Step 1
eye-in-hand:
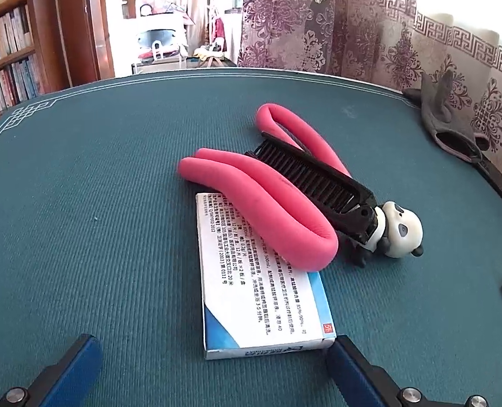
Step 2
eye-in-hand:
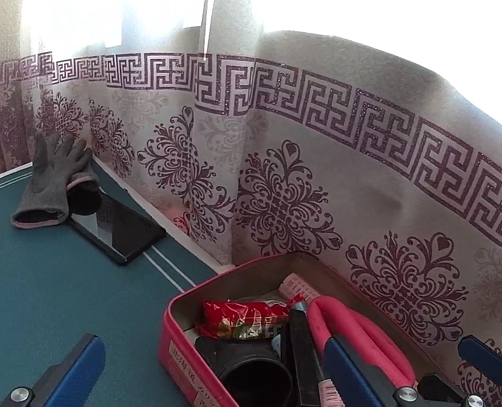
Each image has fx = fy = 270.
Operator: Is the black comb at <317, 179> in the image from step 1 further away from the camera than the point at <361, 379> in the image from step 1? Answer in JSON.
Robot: {"result": true}
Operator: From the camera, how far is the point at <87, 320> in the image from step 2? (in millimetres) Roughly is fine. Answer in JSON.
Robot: {"result_mm": 204}
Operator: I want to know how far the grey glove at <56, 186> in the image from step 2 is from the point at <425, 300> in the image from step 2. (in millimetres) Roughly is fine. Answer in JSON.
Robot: {"result_mm": 448}
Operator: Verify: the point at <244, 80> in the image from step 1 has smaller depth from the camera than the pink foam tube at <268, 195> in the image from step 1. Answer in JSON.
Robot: {"result": false}
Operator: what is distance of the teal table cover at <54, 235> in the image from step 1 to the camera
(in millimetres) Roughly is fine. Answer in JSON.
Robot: {"result_mm": 138}
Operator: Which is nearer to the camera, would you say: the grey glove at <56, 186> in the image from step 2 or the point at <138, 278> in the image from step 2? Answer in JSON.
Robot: {"result": "point at <138, 278> in the image from step 2"}
